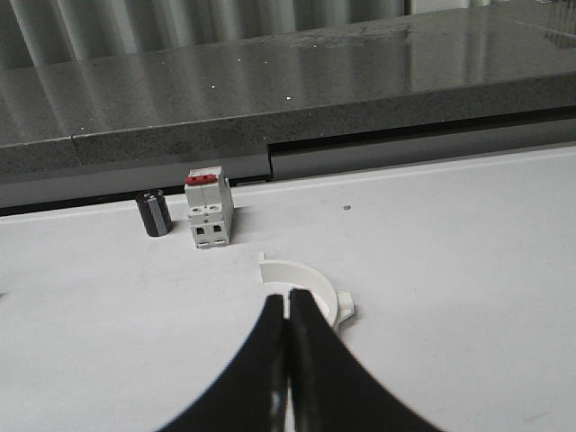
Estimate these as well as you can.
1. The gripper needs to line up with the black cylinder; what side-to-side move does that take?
Roughly 148 mm to the left for the black cylinder.
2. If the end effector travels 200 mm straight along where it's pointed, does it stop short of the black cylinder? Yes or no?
Yes
